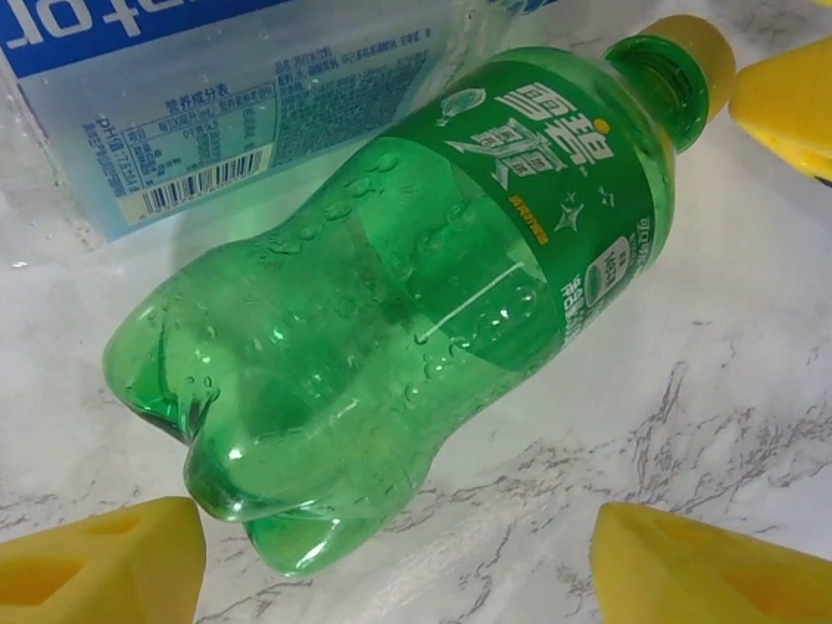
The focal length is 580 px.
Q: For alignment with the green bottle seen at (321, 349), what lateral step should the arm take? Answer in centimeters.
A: Left by 1.2 cm
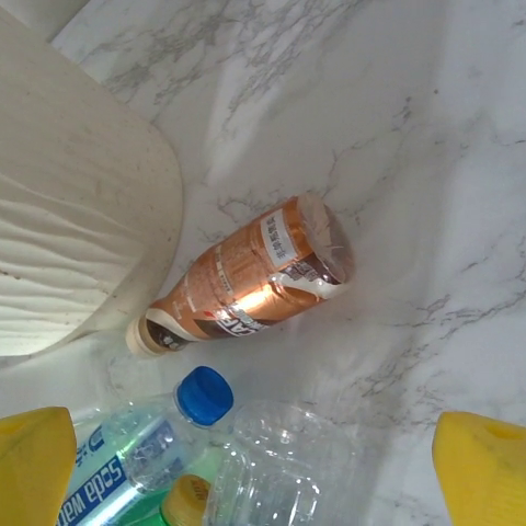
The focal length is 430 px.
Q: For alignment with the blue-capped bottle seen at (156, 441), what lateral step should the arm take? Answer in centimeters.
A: Left by 6.0 cm
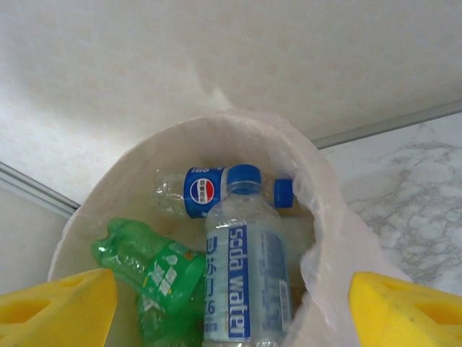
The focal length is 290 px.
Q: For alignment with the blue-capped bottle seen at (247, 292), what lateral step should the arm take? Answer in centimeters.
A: Right by 1.0 cm
